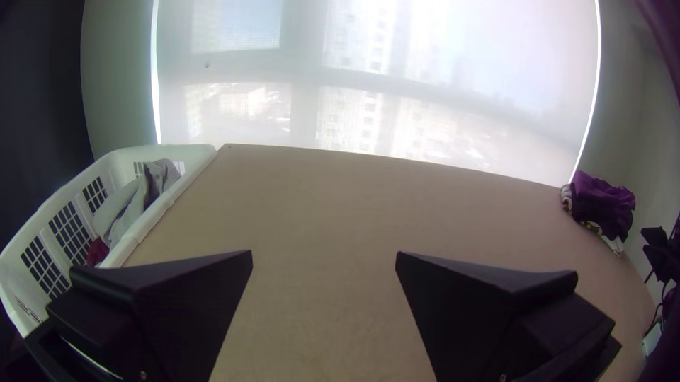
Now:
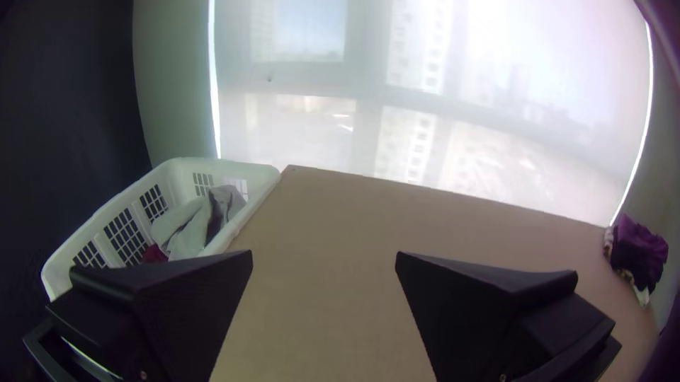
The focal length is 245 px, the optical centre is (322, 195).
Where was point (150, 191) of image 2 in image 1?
[93, 183]
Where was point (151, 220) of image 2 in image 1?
[93, 212]
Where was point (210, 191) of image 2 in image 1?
[145, 166]
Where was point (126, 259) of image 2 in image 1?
[72, 256]
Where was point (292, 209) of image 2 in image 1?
[227, 179]
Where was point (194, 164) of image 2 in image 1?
[135, 153]
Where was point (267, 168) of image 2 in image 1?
[203, 147]
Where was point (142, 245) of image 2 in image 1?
[87, 241]
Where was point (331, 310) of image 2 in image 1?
[269, 265]
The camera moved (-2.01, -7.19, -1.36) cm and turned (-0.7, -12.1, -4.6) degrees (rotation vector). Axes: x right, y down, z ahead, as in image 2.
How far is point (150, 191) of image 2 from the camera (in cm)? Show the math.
Match in image 1: (93, 183)
Lens distortion: too large to triangulate
Depth ≈ 57.6 cm
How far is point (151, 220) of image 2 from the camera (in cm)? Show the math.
Match in image 1: (93, 212)
Lens distortion: too large to triangulate
Depth ≈ 58.3 cm
